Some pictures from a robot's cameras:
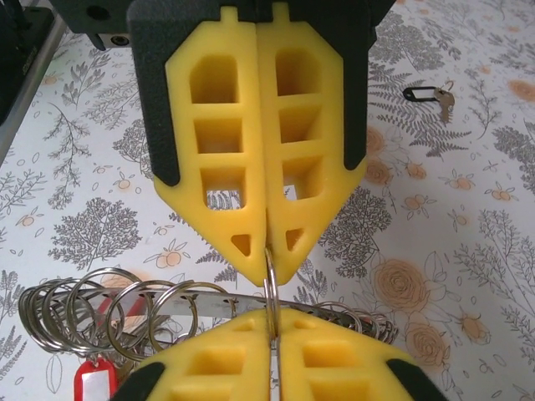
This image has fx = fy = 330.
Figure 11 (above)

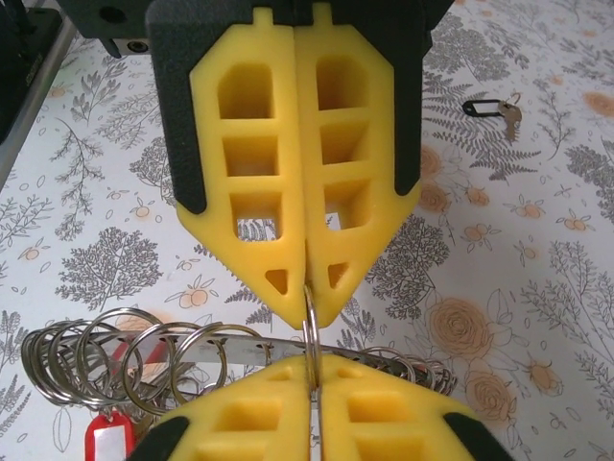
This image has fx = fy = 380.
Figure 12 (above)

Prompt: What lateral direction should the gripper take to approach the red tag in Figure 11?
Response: left

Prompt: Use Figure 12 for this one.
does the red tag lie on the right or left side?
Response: left

